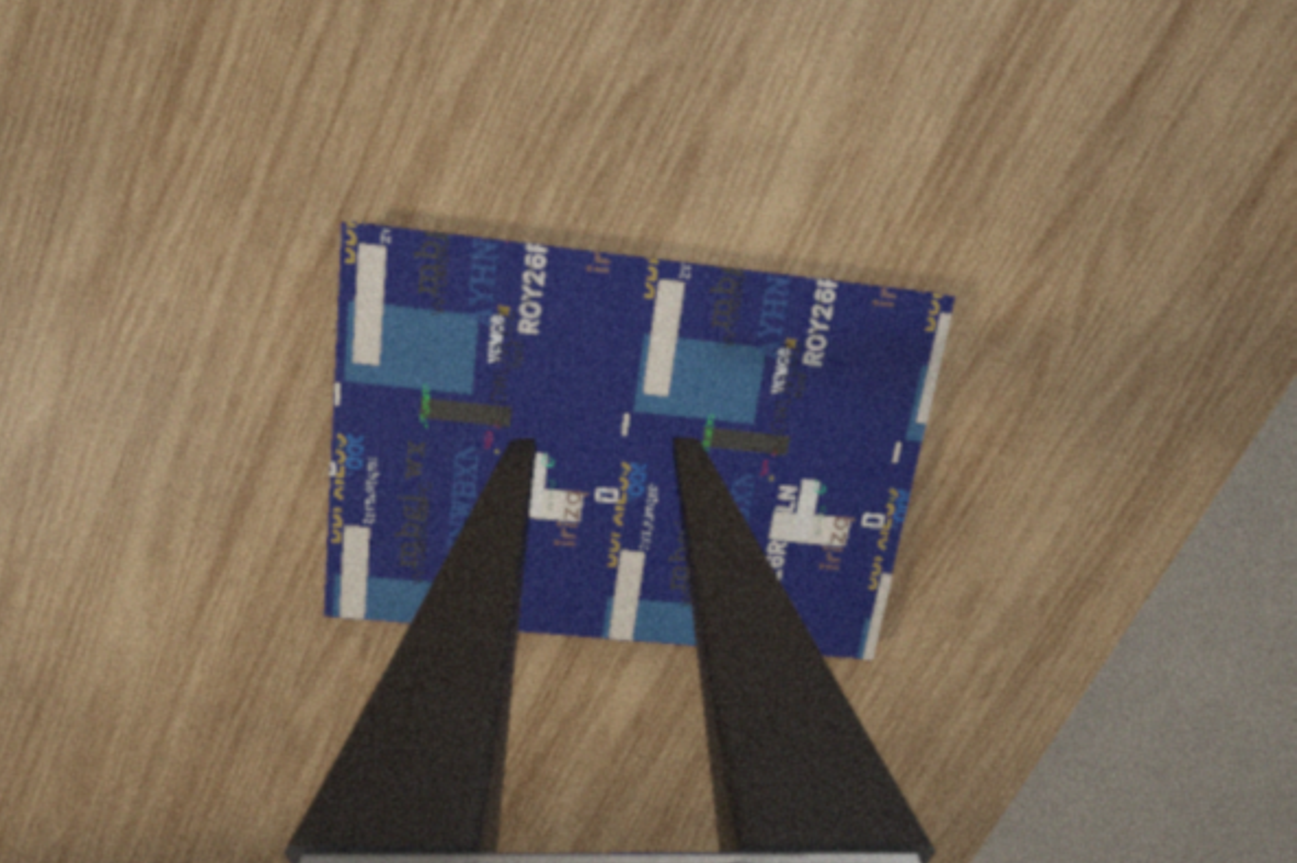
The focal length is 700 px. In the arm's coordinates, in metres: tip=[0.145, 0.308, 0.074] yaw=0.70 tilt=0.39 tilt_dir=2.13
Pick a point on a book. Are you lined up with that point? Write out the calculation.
Book: pixel (607, 419)
Where the gripper would land: (594, 395)
Error right in the picture ≈ 0.004 m
Error up in the picture ≈ -0.009 m
Picture right, in the arm's axes = (cos(yaw), sin(yaw)) = (cos(0.70), sin(0.70)) = (0.765, 0.644)
Picture up, in the arm's axes = (-sin(yaw), cos(yaw)) = (-0.644, 0.765)
Move = error right · picture right + error up · picture up = 0.004 · (0.765, 0.644) + (-0.009) · (-0.644, 0.765) = (0.009, -0.004) m
New position = tip + move = (0.145, 0.308) + (0.009, -0.004) = (0.154, 0.304) m
Length of the move = √(0.009² + (-0.004)²) = 0.010 m
Lined up (within 0.02 m)? 0.010 < 0.02, so yes
